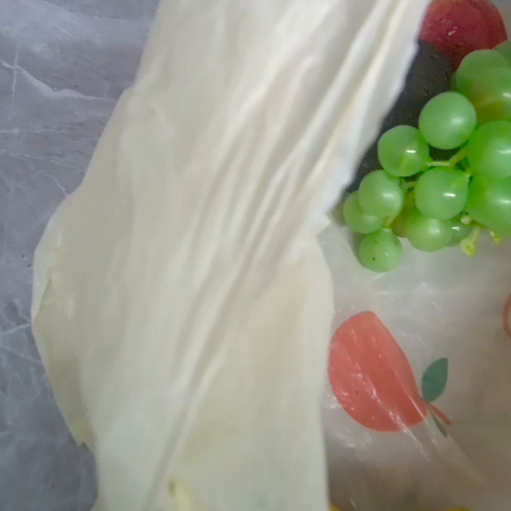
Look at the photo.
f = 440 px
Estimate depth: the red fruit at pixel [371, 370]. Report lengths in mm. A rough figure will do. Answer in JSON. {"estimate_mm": 182}
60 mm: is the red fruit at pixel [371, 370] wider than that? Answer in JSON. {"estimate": false}
